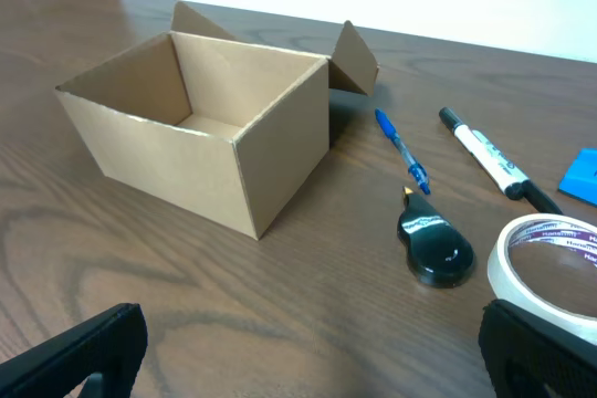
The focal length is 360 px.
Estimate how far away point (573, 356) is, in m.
0.07
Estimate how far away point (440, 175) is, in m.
0.34
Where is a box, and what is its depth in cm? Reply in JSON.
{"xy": [197, 112], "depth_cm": 43.7}
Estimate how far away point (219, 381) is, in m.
0.22
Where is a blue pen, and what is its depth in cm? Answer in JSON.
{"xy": [416, 170], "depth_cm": 33.2}
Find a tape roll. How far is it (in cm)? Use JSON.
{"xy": [563, 231], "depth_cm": 26.5}
